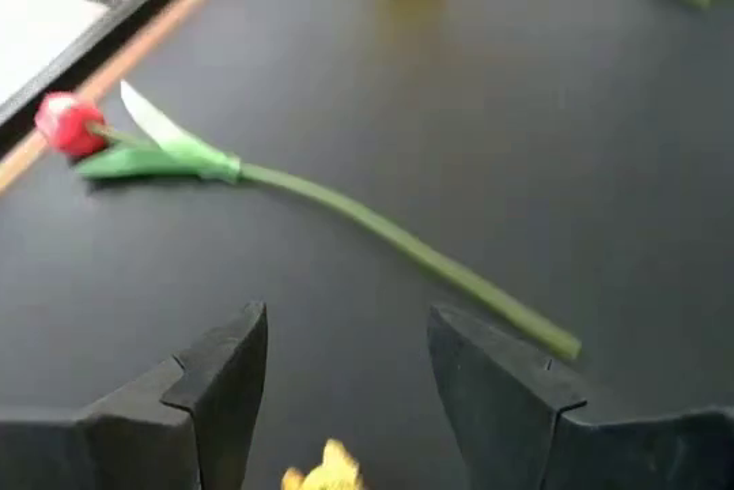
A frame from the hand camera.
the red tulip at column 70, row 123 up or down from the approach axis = up
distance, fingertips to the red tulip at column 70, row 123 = 234 millimetres
